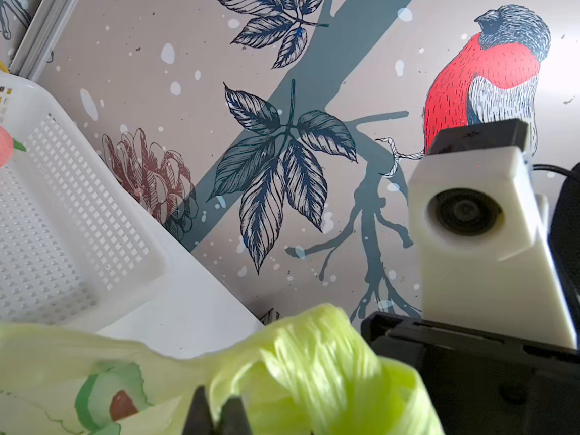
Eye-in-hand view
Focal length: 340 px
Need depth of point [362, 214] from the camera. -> 0.723 m
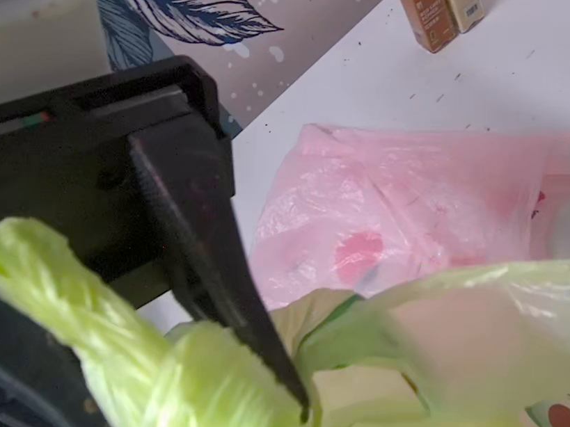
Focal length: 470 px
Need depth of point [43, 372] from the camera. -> 0.114 m
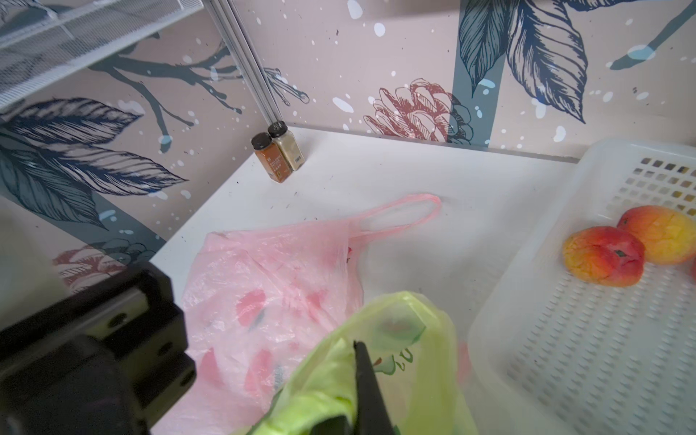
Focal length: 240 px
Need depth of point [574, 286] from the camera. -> 0.315 m
